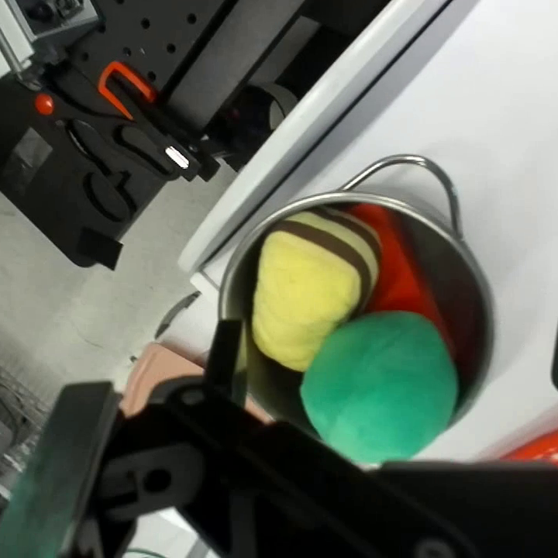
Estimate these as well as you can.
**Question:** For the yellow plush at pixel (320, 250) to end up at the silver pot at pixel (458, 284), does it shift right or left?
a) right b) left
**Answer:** a

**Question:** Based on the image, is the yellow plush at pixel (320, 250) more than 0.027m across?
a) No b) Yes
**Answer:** b

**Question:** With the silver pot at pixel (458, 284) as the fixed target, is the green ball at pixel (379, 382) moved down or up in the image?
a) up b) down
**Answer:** a

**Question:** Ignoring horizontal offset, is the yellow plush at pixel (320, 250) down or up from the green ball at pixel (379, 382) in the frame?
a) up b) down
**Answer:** a

